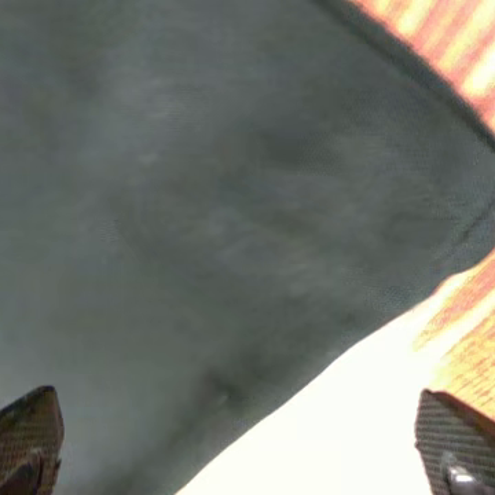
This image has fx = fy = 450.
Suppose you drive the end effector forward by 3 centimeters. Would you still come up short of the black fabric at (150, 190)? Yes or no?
Yes.

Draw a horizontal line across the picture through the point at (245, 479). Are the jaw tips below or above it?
Above.

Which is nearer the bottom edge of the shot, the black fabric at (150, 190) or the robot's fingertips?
The robot's fingertips.

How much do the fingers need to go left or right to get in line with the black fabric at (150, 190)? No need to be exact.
3 centimeters to the left.

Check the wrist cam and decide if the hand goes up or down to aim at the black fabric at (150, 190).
Up.

